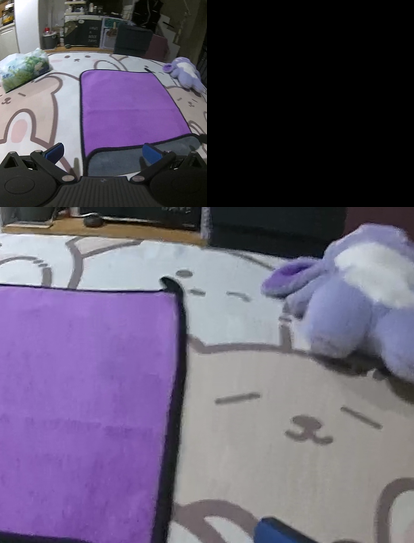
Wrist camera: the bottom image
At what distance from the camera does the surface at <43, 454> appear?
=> 25 centimetres
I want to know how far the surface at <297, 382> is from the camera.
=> 35 centimetres
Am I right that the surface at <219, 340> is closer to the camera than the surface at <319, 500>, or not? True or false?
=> false
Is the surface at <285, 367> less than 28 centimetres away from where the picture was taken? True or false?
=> false
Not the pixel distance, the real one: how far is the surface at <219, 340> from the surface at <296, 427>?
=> 11 centimetres
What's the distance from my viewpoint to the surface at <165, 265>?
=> 49 centimetres
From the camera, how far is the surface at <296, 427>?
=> 30 centimetres
